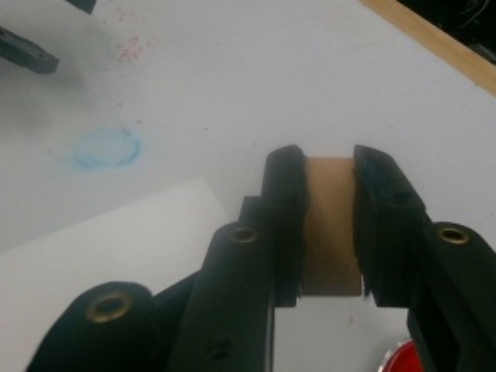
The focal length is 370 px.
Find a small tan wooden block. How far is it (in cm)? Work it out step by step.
Pixel: (329, 275)
Edge pixels: (331, 159), (331, 294)
Span in pixels = 294 - 159 = 135 px
Actual span ≈ 3.5 cm
Distance from the camera = focal length * actual span / span in pixels = 370 * 3.5 / 135 = 9.6 cm
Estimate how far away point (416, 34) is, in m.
0.513
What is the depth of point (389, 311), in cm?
24.2
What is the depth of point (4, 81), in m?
0.324
